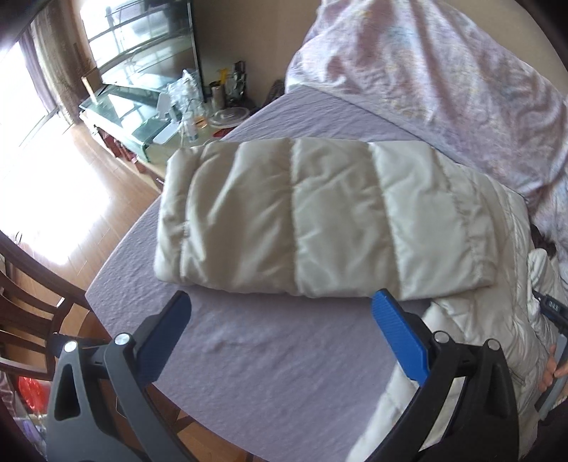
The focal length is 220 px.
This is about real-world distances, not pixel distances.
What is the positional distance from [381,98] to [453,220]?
0.26 m

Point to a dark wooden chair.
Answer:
[32,309]

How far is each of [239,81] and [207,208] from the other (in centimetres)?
69.5

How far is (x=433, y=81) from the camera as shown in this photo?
0.751 feet

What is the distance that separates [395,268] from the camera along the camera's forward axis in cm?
17.5

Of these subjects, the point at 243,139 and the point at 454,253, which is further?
the point at 243,139

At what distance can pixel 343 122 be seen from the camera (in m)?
0.29

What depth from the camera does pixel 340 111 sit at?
0.30 meters

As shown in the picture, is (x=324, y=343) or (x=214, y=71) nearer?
(x=324, y=343)

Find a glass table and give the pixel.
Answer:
(149,117)

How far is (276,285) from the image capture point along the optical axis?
0.553ft

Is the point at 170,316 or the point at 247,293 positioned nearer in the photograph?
the point at 170,316

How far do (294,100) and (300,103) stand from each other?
0.047ft

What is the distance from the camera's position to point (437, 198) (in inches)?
7.48

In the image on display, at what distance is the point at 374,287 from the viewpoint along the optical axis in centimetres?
16.6

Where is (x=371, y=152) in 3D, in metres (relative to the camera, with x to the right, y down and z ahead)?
(0.108, -0.097, 0.238)

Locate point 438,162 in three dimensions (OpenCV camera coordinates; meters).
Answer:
(0.193, -0.086, 0.210)

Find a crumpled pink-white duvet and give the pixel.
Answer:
[444, 78]

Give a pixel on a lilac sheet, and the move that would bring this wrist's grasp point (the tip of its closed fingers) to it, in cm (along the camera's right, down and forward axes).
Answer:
[270,363], offset (-1.0, 7.3, 2.6)

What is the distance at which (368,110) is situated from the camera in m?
0.31

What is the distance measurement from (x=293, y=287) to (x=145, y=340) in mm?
125
